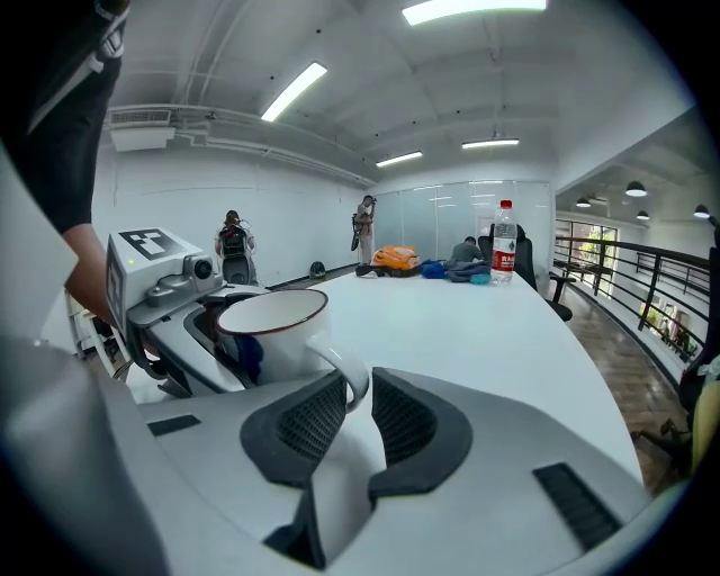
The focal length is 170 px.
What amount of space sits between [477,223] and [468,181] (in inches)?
46.39

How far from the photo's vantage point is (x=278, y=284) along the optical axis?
3.628 metres

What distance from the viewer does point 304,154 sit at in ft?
10.069

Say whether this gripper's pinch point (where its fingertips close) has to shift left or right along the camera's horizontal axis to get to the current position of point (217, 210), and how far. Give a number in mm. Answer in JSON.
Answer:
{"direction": "left", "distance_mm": 2556}

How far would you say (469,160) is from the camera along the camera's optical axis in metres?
3.505

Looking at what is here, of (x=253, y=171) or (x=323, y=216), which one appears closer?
(x=253, y=171)

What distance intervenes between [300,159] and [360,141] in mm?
2100

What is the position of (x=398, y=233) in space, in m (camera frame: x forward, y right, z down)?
(5.307, 1.358, -1.657)

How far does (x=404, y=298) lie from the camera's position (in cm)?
37.9

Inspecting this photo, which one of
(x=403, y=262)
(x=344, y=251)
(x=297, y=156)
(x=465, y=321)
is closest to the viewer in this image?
(x=465, y=321)

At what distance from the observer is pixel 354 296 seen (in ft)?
1.399

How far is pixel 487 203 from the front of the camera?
356.8 centimetres

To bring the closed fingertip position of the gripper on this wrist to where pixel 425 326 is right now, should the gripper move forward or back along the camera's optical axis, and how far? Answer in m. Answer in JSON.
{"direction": "forward", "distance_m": 0.152}

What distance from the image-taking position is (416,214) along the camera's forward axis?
4.815 meters

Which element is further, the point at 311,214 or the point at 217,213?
the point at 311,214

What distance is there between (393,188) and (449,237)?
2.422 meters

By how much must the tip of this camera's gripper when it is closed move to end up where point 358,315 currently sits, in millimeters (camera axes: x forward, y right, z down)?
(218, 9, 8)

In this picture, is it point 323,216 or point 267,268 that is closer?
point 267,268

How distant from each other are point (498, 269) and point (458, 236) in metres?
4.763

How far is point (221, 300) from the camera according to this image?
138 millimetres

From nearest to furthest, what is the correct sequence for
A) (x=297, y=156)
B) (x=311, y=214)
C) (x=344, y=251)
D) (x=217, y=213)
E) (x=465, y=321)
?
(x=465, y=321), (x=217, y=213), (x=297, y=156), (x=311, y=214), (x=344, y=251)

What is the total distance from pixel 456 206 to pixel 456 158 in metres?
1.416

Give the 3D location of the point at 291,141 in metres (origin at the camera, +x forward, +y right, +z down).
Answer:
(2.962, -1.439, -3.172)

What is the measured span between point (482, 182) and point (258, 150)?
5.311 metres

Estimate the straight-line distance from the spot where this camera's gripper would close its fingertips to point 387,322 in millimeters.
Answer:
193

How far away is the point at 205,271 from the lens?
131 millimetres

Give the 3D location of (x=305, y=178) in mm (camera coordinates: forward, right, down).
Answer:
(3794, -1303, -2684)
